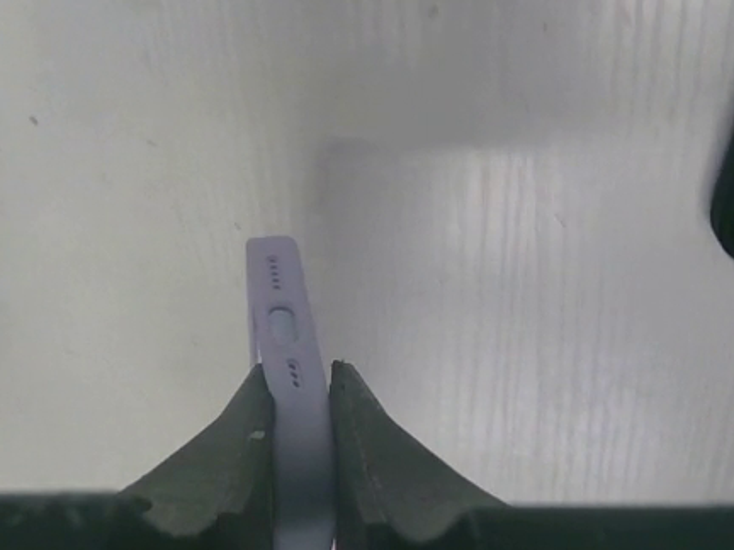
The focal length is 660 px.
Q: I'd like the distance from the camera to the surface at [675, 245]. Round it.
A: 8 in
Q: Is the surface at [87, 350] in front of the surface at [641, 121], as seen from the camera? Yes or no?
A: no
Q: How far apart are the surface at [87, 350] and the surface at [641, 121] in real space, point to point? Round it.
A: 9 in
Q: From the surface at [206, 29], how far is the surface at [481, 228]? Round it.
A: 4 in
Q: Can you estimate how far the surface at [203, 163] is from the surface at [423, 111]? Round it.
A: 3 in
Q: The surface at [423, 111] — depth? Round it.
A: 8 in
